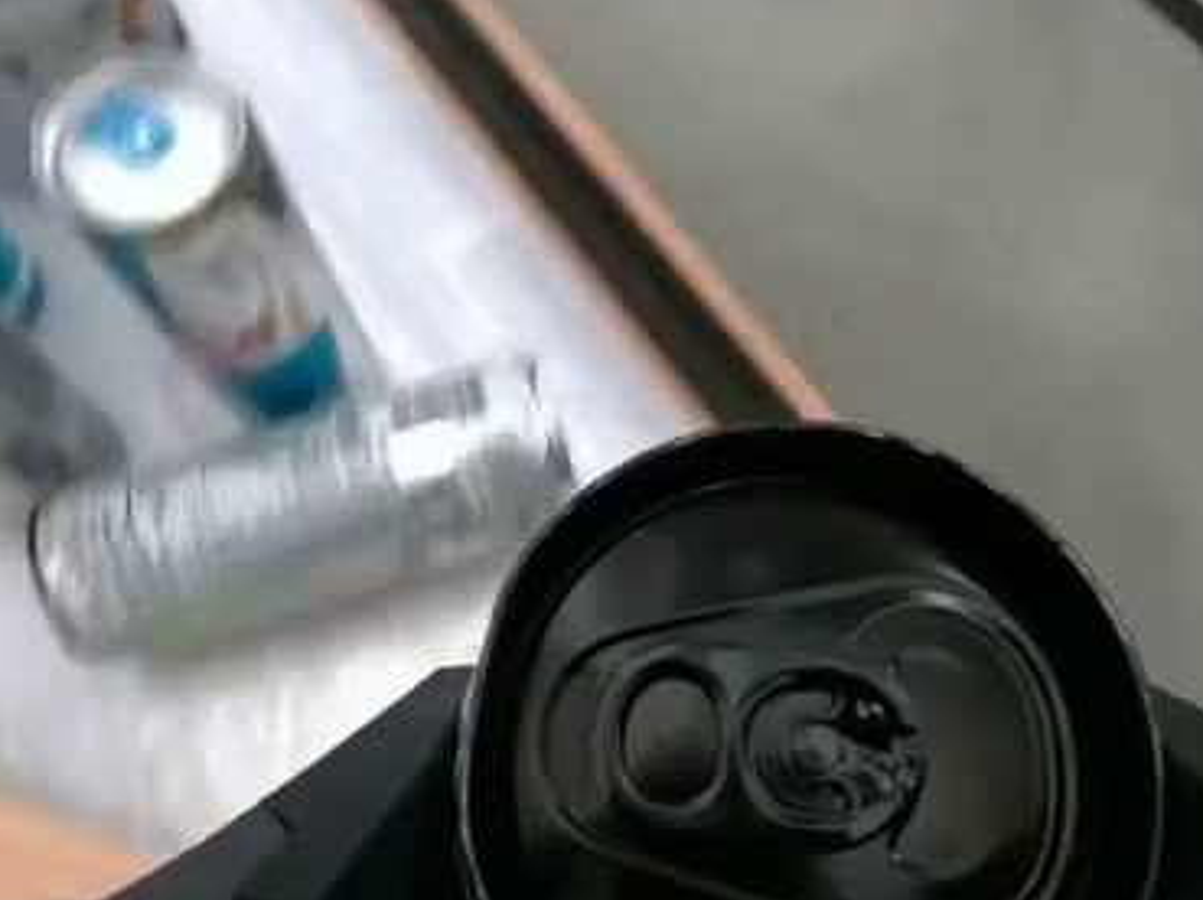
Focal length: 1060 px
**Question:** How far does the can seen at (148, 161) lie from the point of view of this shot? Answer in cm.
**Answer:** 25.4

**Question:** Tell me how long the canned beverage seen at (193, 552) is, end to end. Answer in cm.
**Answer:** 15.7

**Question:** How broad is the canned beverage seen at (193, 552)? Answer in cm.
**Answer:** 5.4

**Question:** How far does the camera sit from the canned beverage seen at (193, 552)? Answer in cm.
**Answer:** 30.3

